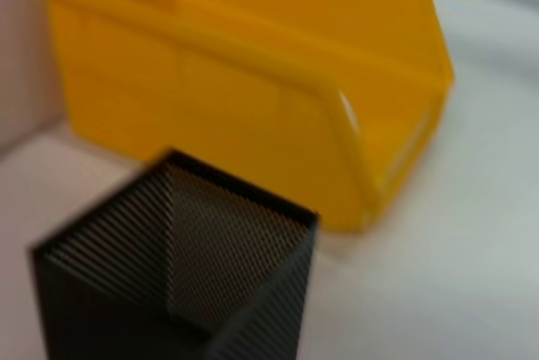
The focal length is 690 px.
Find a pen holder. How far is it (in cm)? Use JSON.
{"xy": [171, 314], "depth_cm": 32.6}
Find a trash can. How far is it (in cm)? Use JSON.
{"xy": [251, 97], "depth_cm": 35.4}
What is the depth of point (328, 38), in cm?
45.8
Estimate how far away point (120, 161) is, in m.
0.431
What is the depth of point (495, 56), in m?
0.606
